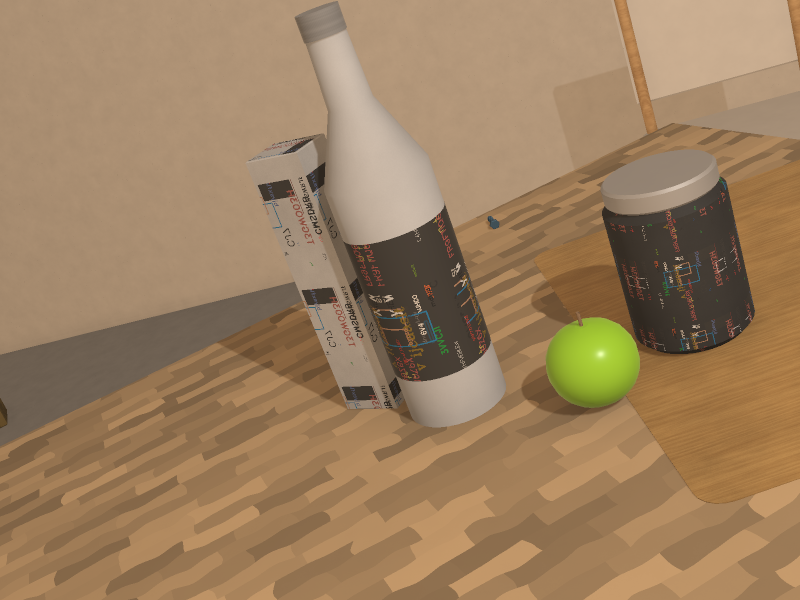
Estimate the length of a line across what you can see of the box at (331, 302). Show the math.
Physical size ≈ 21.8 cm
Opposite edges: (283, 142), (363, 408)
Size in the image = sqrt((363 - 283)^2 + (408 - 142)^2) = 278 px
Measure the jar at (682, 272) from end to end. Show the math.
Physical size ≈ 14.3 cm
Opposite edges: (653, 155), (702, 351)
Size in the image = sqrt((702 - 653)^2 + (351 - 155)^2) = 202 px
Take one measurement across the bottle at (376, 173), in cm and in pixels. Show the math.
Physical size ≈ 30.3 cm
Opposite edges: (318, 7), (463, 422)
Size in the image = sqrt((463 - 318)^2 + (422 - 7)^2) = 440 px
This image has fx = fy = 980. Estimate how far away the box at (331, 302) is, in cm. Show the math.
Distance = focal length * physical size / size in the image = 980 * 21.8 / 278 = 76.8 cm
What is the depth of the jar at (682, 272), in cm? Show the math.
Distance = focal length * physical size / size in the image = 980 * 14.3 / 202 = 69.4 cm
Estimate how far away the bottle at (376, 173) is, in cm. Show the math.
Distance = focal length * physical size / size in the image = 980 * 30.3 / 440 = 67.5 cm
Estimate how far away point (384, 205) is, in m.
0.65
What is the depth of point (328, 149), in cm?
65.8
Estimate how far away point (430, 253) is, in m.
0.66
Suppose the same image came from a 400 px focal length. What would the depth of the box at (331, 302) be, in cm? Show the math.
Distance = focal length * physical size / size in the image = 400 * 21.8 / 278 = 31.4 cm
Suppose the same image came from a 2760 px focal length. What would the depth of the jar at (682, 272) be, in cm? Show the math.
Distance = focal length * physical size / size in the image = 2760 * 14.3 / 202 = 195.4 cm
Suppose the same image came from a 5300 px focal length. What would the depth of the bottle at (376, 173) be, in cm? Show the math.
Distance = focal length * physical size / size in the image = 5300 * 30.3 / 440 = 365.0 cm
